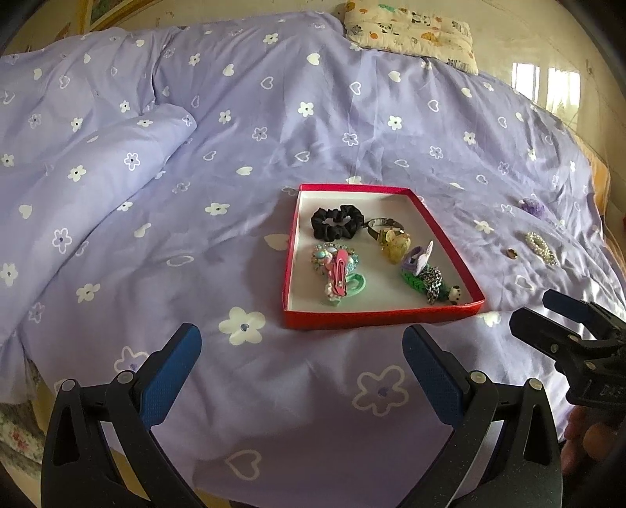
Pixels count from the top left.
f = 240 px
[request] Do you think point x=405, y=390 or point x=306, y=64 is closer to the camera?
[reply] Point x=405, y=390
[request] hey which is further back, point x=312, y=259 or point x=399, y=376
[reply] Point x=312, y=259
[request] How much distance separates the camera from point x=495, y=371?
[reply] Roughly 127 mm
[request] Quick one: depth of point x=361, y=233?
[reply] Roughly 346 mm
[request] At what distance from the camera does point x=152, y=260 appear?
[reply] Roughly 290 mm
